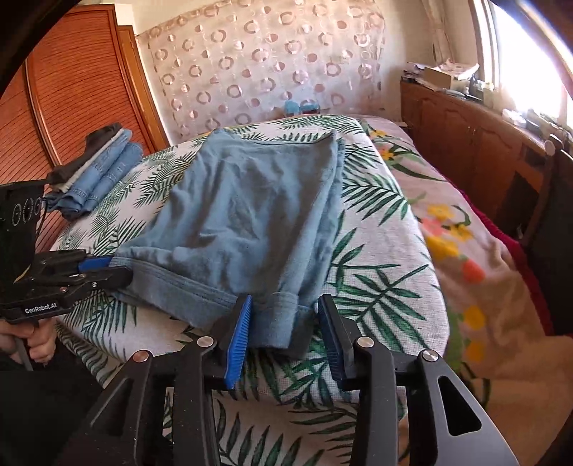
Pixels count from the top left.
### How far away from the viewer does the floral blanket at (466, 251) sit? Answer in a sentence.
The floral blanket at (466, 251) sits about 0.422 m away.

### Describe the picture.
A black gripper reaches over a bed with a leaf-print cover, where a blue-grey garment is spread out near a pile of folded clothes.

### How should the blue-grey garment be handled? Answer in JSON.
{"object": "blue-grey garment", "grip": "pinch an edge gently", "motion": "lift slowly and smooth out creases", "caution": "avoid catching the bedding underneath"}

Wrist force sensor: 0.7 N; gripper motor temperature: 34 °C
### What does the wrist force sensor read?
0.7 N

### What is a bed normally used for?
A bed is normally used for sleeping or resting.

